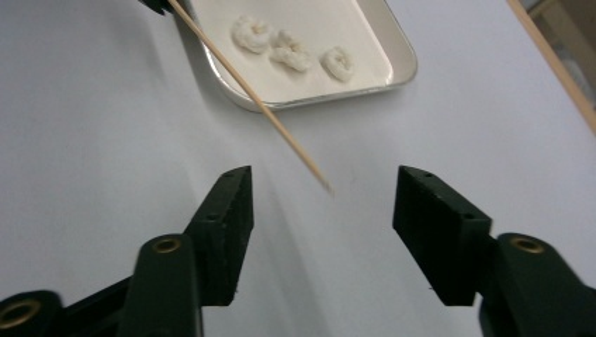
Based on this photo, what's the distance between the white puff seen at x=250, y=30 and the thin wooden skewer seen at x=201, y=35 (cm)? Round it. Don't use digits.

Four centimetres

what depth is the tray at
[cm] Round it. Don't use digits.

Twenty-four centimetres

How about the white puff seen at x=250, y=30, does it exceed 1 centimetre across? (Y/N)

Y

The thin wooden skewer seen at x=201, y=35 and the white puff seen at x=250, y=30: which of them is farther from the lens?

The white puff

